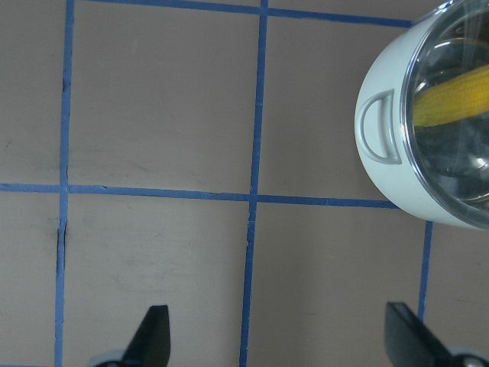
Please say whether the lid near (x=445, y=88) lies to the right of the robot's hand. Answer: Yes
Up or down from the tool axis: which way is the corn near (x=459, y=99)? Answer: Up.
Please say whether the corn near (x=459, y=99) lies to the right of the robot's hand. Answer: Yes
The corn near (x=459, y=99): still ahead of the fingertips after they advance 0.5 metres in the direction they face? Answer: No
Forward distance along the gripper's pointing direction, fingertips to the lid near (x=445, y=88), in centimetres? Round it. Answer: 24 centimetres forward.
